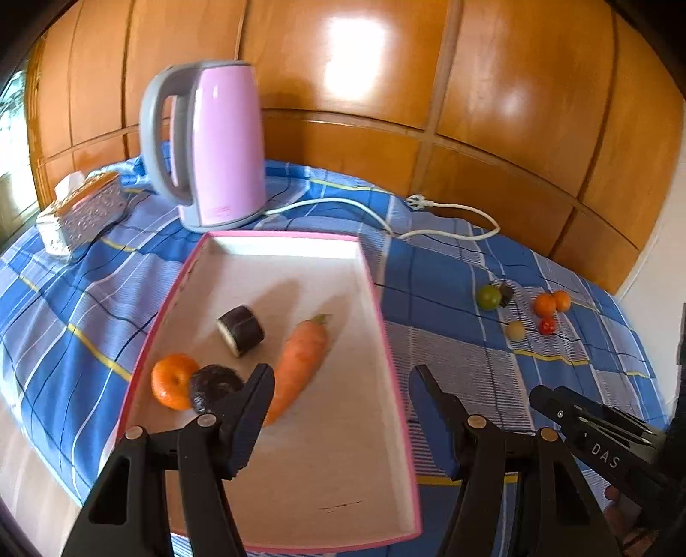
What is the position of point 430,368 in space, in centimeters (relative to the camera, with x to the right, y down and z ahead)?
(8.2, 6.4, 22.7)

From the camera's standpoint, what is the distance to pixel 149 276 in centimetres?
25.4

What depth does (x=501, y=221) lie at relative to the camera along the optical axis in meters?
0.472

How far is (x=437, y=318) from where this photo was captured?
279mm

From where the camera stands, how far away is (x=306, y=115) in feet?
1.336

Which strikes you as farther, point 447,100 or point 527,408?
point 447,100

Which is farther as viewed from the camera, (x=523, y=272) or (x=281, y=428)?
(x=523, y=272)

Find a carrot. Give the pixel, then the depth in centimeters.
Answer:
(300, 363), 18.1 centimeters

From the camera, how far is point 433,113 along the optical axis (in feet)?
1.209

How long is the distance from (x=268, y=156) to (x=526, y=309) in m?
0.544

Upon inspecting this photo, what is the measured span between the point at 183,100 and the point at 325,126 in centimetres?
28.2

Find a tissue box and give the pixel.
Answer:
[82, 210]

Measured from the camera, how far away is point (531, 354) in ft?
0.852

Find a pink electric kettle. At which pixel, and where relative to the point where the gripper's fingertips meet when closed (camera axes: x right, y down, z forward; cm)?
(215, 151), offset (-15.4, -21.6, 13.0)

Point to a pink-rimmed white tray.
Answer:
[377, 300]

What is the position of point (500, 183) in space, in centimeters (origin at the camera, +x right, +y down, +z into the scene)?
(32.0, -23.2, 42.1)

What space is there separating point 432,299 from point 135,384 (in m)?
0.310

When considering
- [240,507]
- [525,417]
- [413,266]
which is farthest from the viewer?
[413,266]

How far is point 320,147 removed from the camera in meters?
0.445

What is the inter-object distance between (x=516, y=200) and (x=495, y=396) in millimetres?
432

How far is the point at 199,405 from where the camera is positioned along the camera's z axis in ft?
0.446
